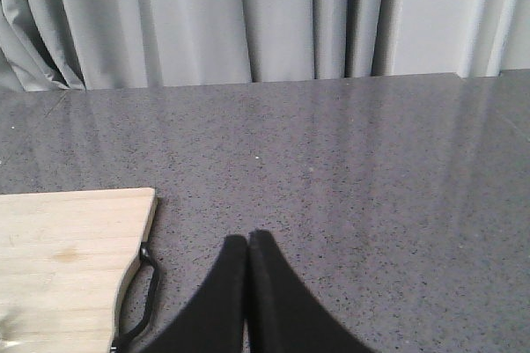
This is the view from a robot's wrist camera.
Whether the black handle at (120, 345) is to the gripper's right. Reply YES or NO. NO
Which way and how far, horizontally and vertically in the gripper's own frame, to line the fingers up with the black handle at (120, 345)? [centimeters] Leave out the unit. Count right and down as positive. -9.4, 17.5
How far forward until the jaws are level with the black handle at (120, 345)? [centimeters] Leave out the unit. 14.8
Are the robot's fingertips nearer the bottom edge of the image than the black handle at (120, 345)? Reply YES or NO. NO
